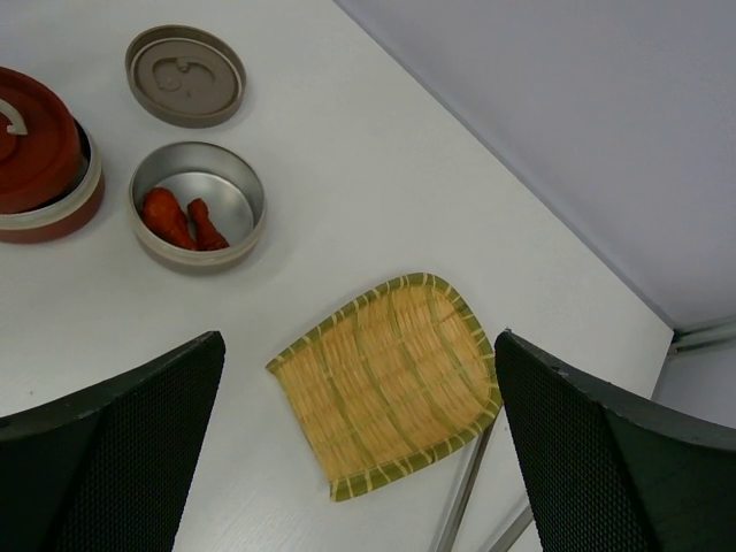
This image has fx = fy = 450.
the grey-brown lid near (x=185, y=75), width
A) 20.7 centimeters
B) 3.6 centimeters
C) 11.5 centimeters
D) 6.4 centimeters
C

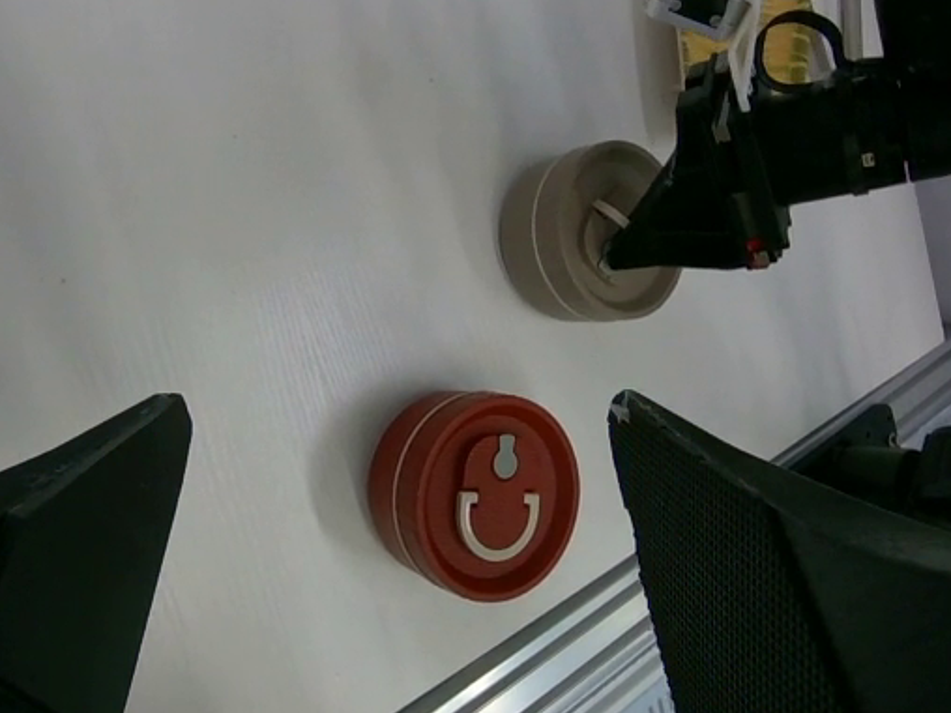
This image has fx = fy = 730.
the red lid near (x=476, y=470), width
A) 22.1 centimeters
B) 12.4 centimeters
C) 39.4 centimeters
B

